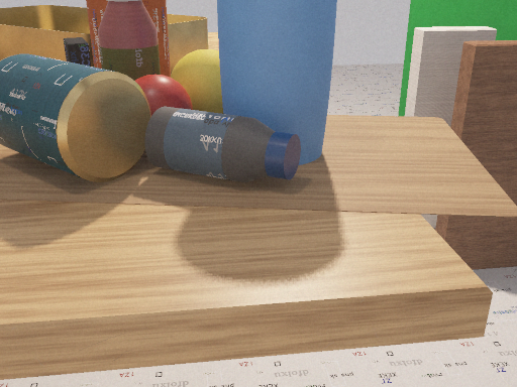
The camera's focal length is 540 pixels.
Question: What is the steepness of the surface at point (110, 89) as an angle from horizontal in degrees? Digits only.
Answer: 90

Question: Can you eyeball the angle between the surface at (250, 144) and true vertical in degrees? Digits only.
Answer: 30

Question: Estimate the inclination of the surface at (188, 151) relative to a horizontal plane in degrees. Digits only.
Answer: 87

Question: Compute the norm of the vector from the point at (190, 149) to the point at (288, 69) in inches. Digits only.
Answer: 3.3

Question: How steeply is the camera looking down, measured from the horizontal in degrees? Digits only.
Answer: 24

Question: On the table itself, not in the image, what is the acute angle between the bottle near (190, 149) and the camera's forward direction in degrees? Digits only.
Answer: 65

